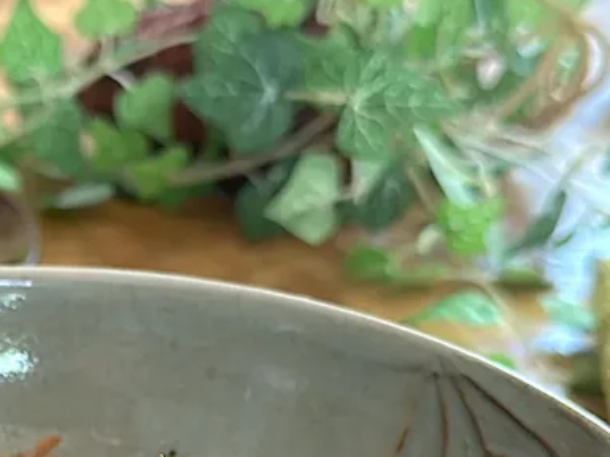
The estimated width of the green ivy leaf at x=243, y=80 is 3cm.
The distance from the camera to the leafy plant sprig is 53cm.
